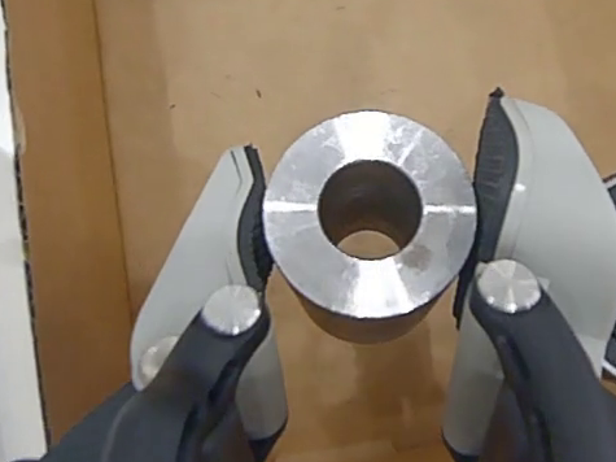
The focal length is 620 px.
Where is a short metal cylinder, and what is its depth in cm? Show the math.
Location: (363, 173)
Endpoints: (292, 144), (441, 293)
Span in pixels = sqrt((441 - 292)^2 + (293 - 144)^2) = 211 px
True span ≈ 3.7 cm
Depth = focal length * true span / span in pixels = 620 * 3.7 / 211 = 10.9 cm
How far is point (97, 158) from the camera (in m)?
0.185
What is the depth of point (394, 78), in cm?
21.3
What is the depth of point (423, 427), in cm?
19.3
